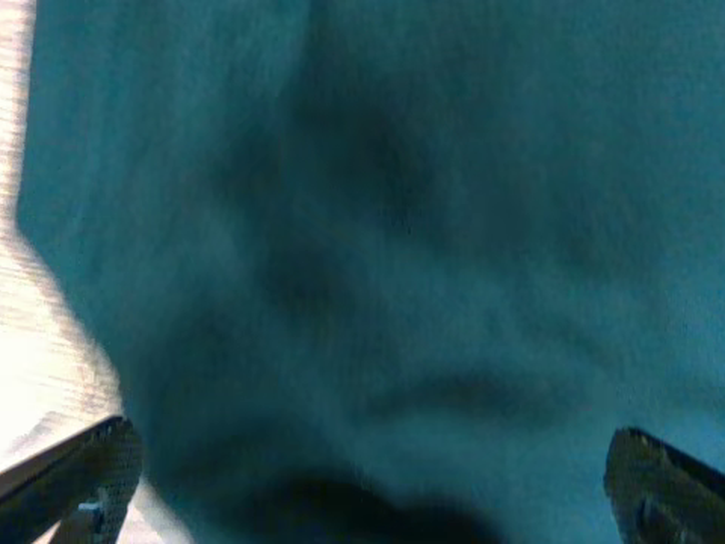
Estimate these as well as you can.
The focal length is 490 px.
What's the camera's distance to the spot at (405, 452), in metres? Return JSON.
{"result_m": 0.154}
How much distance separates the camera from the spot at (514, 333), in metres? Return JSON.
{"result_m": 0.140}
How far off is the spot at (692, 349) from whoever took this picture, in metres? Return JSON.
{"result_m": 0.136}
